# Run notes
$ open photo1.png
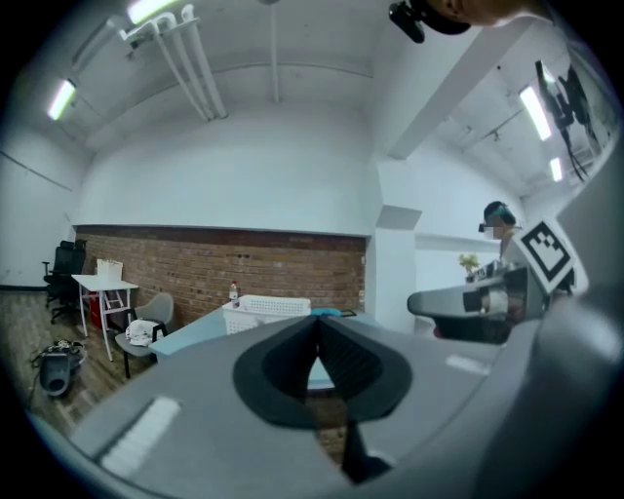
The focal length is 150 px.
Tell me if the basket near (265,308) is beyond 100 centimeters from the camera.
no

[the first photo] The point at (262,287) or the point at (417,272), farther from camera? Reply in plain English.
Comparing the point at (417,272) and the point at (262,287), the more distant object is the point at (417,272).

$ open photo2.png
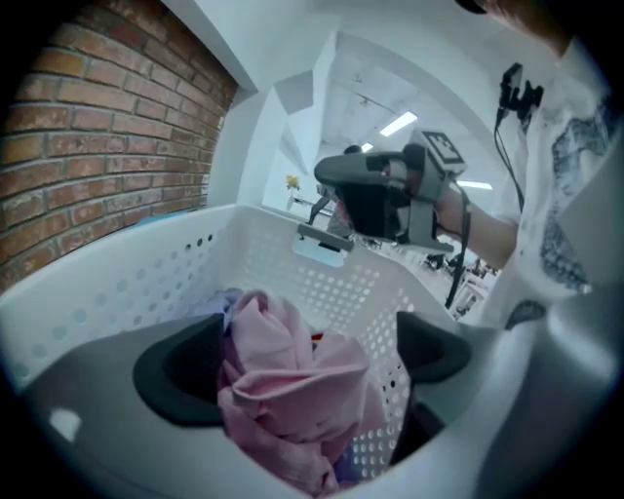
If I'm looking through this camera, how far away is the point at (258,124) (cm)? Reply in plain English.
The distance between the lens and the point at (258,124) is 60.9 centimeters.

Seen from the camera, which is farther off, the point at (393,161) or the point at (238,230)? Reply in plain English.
Of the pair the point at (393,161) and the point at (238,230), the one farther out is the point at (238,230).

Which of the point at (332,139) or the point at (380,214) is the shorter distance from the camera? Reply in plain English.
The nearer to the camera, of the point at (332,139) and the point at (380,214), is the point at (380,214).

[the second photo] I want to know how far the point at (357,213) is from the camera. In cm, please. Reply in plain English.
The depth of the point at (357,213) is 17.8 centimeters.

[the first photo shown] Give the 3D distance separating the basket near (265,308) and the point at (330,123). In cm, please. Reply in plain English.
Measured point to point, the basket near (265,308) and the point at (330,123) are 193.2 centimeters apart.

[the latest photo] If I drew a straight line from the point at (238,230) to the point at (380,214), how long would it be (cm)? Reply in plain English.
A string stretched from the point at (238,230) to the point at (380,214) would measure 18.7 centimeters.

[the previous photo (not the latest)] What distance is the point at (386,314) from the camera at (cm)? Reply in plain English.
The estimated depth of the point at (386,314) from the camera is 107.6 centimeters.

